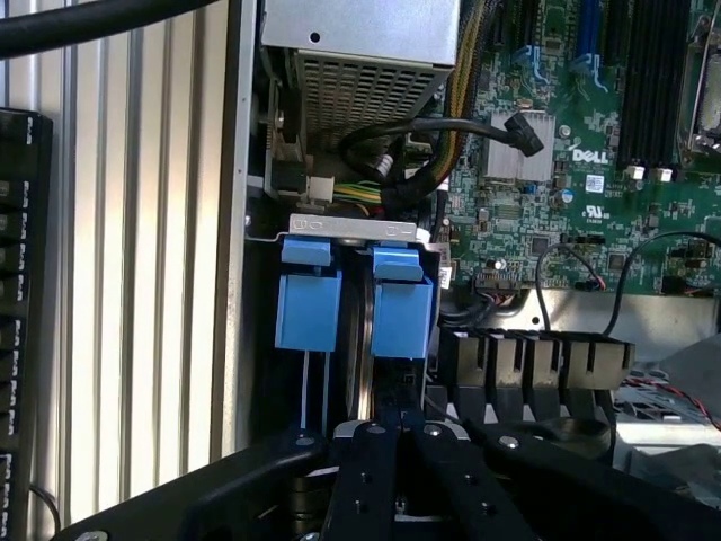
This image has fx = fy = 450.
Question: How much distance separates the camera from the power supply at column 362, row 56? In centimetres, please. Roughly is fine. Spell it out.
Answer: Fourteen centimetres.

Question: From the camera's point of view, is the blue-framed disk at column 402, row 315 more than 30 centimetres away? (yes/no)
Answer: No.

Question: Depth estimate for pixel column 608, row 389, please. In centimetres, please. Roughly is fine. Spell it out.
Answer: Twenty-four centimetres.

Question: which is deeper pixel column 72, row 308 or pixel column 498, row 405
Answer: Pixel column 72, row 308.

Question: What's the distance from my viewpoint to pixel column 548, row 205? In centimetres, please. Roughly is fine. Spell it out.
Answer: Thirty-one centimetres.

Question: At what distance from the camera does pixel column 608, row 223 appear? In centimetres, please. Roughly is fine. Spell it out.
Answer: Thirty-one centimetres.

